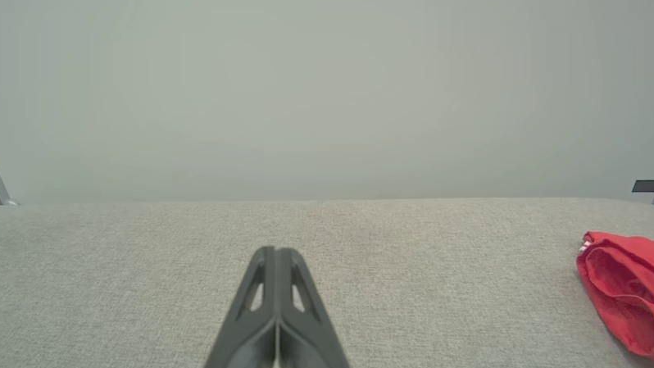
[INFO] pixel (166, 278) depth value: 32 cm
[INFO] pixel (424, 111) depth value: 63 cm
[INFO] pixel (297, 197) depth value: 71 cm
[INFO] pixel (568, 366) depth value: 25 cm
